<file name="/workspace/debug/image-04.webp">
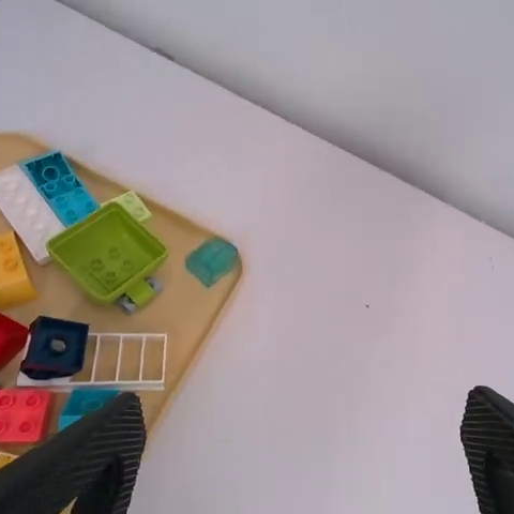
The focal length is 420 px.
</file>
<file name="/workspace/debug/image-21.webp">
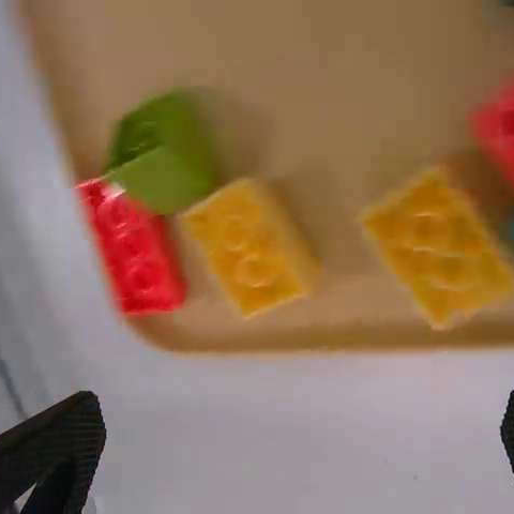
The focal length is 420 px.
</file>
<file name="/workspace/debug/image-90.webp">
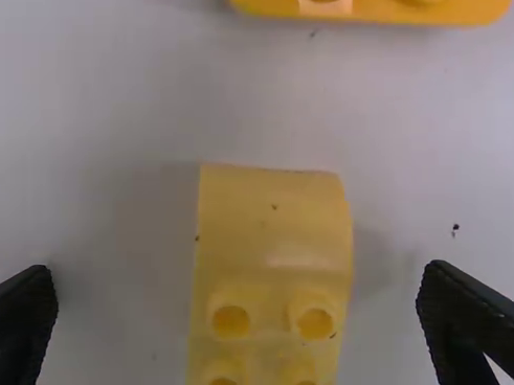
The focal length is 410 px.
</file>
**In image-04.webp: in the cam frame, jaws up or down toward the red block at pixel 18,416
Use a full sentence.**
For the fingers to point right at the red block at pixel 18,416, the wrist-cam view says move down.

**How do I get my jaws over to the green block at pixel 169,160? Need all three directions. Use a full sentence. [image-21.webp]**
The three-part move needed to put the fingertips on the green block at pixel 169,160 is 49mm left, 39mm up and 82mm forward.

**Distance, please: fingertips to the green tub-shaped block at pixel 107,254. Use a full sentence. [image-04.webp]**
The gap between the jaw tips and the green tub-shaped block at pixel 107,254 is about 291mm.

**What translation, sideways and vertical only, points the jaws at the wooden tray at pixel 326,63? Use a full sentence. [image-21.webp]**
Pointing the fingers straight at the wooden tray at pixel 326,63 calls for a shift of 8mm right and 70mm up.

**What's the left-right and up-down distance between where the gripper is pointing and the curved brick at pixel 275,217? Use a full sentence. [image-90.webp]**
To center the curved brick at pixel 275,217 on the tool axis, the gripper moves 7mm right and 23mm up.

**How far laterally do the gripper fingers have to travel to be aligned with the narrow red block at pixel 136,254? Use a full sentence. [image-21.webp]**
The TCP must translate sideways to align with the narrow red block at pixel 136,254, by 78mm left.

